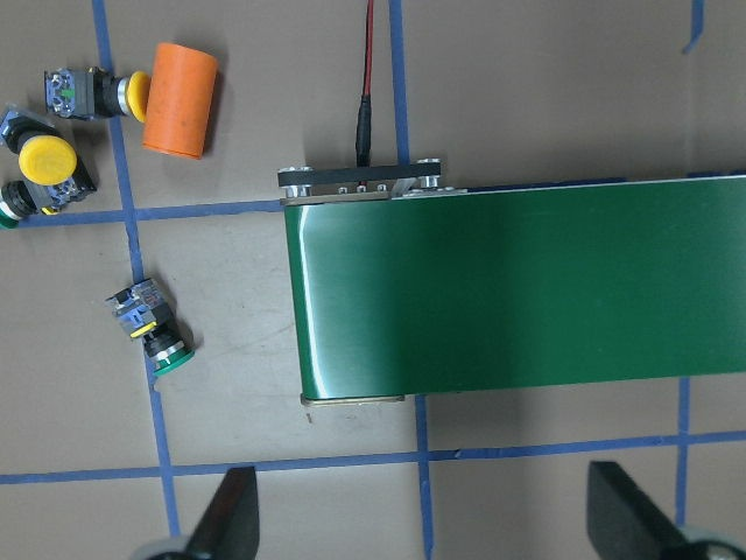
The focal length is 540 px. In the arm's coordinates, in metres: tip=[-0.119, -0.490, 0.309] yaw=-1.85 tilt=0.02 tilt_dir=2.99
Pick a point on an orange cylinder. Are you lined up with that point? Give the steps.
Orange cylinder: pixel (182, 84)
Where the gripper would land: (394, 314)
Gap right in the picture ≈ -0.157 m
Gap up in the picture ≈ 0.175 m
Picture right, in the arm's axes = (cos(yaw), sin(yaw)) = (cos(-1.85), sin(-1.85)) = (-0.276, -0.961)
Picture up, in the arm's axes = (-sin(yaw), cos(yaw)) = (0.961, -0.276)
Move = gap right × picture right + gap up × picture up = -0.157 × (-0.276, -0.961) + 0.175 × (0.961, -0.276) = (0.212, 0.103) m
New position = tip + move = (-0.119, -0.490) + (0.212, 0.103) = (0.093, -0.387) m
Length of the move = √(0.212² + 0.103²) = 0.236 m
Lined up (within 0.02 m)? 0.236 ≥ 0.02, so no
